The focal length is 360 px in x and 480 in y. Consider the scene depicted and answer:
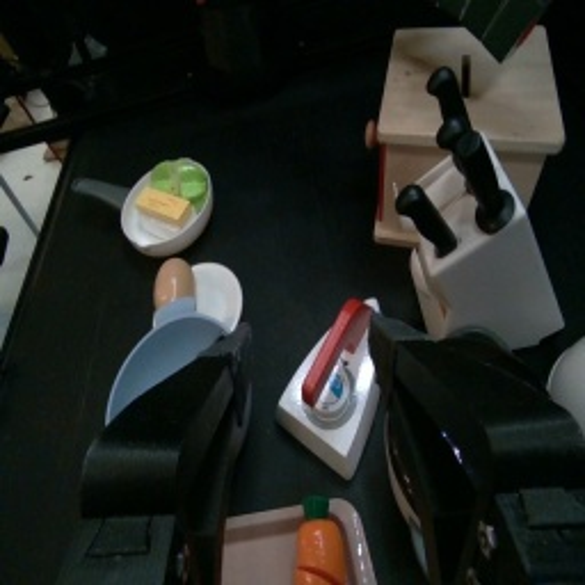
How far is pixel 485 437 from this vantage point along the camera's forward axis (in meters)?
0.071

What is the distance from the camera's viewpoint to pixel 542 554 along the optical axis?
63 mm

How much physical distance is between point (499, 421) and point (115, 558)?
78 mm

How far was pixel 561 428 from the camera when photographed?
0.236 feet

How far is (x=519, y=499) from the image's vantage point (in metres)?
0.070

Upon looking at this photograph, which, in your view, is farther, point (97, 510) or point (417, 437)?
point (417, 437)

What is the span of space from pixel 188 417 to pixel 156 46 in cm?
76.8

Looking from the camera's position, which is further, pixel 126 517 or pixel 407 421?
pixel 407 421

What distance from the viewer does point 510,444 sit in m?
0.071

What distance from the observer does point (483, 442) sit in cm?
7.2

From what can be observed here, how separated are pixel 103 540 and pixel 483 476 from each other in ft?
0.248

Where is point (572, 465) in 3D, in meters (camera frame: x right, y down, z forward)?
(0.056, 0.025, 0.070)

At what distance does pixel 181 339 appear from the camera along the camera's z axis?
347 mm

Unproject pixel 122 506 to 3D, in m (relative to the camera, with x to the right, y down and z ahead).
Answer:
(-0.033, 0.031, 0.070)

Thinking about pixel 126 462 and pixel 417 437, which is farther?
pixel 417 437

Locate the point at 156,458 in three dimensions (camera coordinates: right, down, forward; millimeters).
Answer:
(-27, 25, 71)

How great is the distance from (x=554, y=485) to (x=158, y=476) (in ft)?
0.257

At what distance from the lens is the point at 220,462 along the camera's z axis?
0.110 meters

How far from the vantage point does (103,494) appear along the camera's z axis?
2.75 inches
